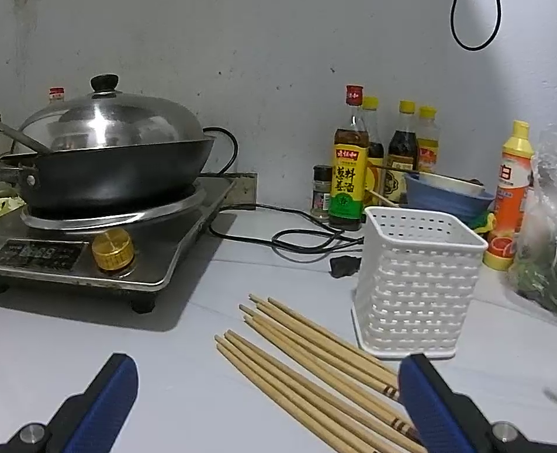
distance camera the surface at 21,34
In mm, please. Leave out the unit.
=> 636
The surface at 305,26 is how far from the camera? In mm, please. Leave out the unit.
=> 657
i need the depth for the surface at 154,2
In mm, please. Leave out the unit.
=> 636
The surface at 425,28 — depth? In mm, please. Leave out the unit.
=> 644
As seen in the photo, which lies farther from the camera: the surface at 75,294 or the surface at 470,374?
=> surface at 75,294
